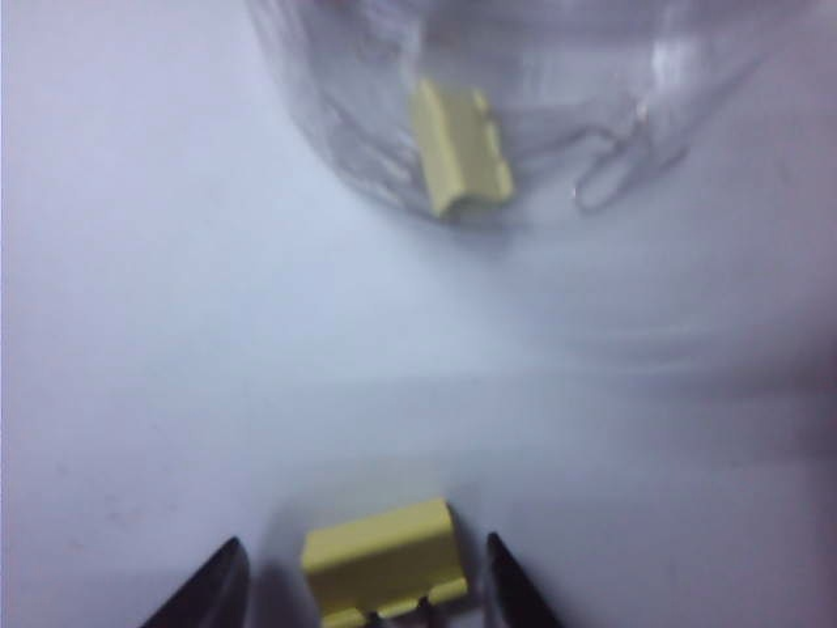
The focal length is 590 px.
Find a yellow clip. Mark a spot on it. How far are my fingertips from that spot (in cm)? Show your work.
Where the fingertips would meet: at (370, 543), depth ≈ 9.6 cm
Yellow clip: at (466, 169), depth ≈ 11.6 cm
Ahead = object depth - fingertip depth = 11.6 - 9.6 = 2.0 cm
Right of the fingertips ≈ 1.7 cm
Down from the fingertips ≈ -6.5 cm
Straight-line distance = sqrt(ahead^2 + right^2 + down^2) = sqrt(2.0^2 + 1.7^2 + (-6.5)^2) = 7.0 cm
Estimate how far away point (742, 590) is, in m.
0.110
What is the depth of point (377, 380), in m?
0.116
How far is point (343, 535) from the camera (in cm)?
10.4
